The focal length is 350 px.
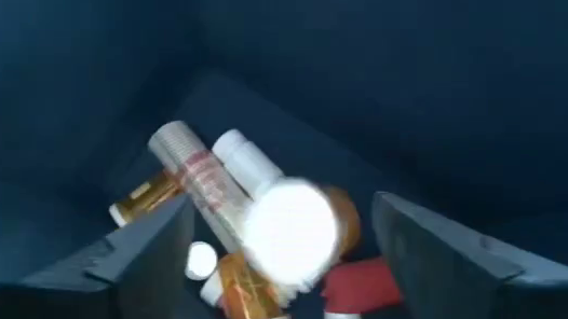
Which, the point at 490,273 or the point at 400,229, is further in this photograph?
the point at 400,229

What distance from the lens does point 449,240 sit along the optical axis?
0.249 ft

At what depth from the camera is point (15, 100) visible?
229 millimetres

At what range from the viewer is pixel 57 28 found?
0.23 meters

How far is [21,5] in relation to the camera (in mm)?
199

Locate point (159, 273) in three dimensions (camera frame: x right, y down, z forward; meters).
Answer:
(-0.028, 0.025, 0.076)

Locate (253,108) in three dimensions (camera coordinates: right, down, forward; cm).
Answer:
(-3.5, -5.7, 39.0)

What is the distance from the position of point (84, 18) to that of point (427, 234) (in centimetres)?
26.3

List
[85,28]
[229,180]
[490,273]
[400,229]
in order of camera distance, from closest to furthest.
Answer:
[490,273] → [400,229] → [85,28] → [229,180]

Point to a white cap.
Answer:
(287, 229)

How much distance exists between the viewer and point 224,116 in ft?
1.28

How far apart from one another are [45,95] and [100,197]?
0.448 ft

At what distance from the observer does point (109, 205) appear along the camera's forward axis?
35.7 cm

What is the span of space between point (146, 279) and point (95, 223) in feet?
0.95

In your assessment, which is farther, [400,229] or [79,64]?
[79,64]

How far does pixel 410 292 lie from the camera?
0.09 metres

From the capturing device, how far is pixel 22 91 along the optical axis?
229mm

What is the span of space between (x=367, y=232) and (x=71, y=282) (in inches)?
12.31
